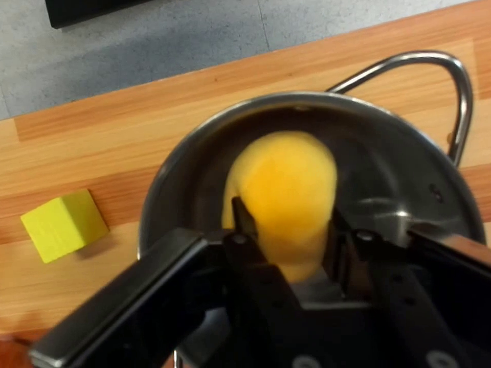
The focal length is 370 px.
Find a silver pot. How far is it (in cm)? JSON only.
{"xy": [402, 185], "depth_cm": 16.1}
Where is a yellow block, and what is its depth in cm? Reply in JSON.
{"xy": [63, 224], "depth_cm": 19.7}
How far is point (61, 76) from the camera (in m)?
0.813
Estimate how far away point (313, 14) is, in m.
0.694
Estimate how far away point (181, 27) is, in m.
0.745
